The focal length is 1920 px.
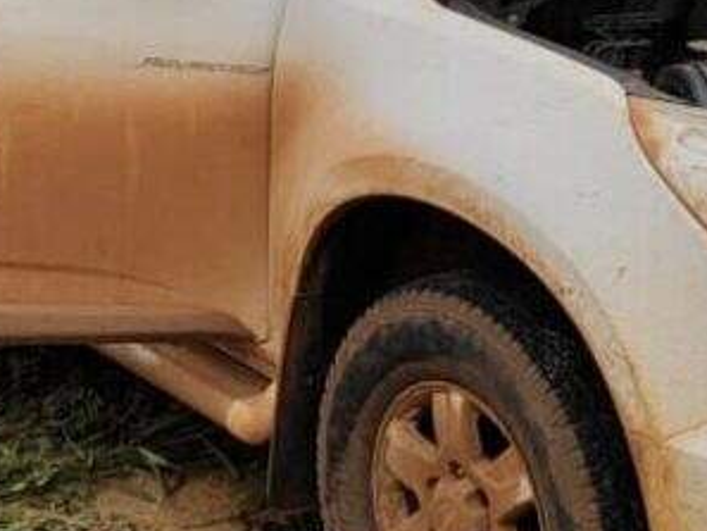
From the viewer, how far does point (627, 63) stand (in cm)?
339

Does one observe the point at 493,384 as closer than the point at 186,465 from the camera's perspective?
Yes

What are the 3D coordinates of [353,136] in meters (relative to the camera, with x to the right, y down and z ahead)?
(0.00, -0.21, 3.19)

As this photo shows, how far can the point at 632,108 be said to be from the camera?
2.71m

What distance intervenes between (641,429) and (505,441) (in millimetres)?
366

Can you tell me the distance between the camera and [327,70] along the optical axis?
10.8 feet

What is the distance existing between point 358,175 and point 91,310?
737 millimetres

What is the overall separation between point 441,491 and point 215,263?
2.39ft

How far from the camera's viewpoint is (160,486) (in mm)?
4098

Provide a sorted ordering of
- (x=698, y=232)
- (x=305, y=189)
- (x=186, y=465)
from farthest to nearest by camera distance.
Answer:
(x=186, y=465) → (x=305, y=189) → (x=698, y=232)

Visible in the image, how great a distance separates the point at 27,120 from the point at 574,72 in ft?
3.88

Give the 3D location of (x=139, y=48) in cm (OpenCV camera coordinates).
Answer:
(-39, -39, 349)

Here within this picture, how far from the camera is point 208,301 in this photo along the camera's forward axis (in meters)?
3.63

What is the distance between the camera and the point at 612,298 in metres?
2.71

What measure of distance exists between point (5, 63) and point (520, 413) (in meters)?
1.24

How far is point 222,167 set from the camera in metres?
3.53

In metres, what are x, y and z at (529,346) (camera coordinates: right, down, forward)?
(0.27, 0.12, 2.89)

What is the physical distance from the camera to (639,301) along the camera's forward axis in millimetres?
2682

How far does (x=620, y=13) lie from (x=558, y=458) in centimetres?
96

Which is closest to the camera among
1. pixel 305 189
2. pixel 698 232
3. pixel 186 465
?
pixel 698 232

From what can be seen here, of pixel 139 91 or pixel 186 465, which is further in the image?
pixel 186 465

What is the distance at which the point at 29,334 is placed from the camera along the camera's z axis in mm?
3672

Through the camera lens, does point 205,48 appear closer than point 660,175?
No
